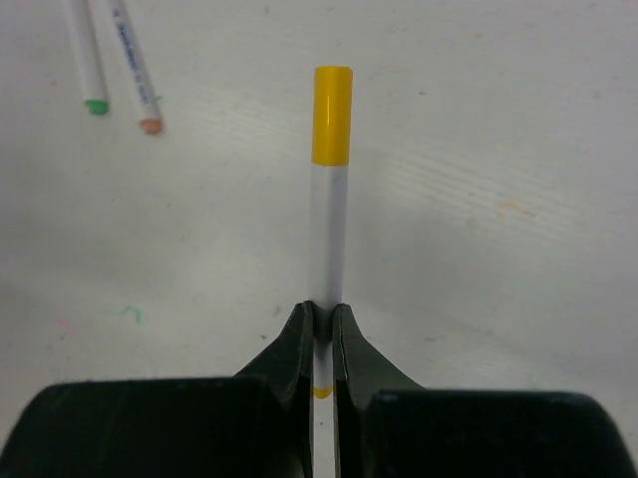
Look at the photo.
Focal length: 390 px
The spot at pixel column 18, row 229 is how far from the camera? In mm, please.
around 286 mm

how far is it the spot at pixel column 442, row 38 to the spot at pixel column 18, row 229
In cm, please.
around 31.8 cm

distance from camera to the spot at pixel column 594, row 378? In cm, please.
around 21.4 cm

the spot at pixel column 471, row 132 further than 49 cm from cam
no

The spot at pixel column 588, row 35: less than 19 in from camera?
yes

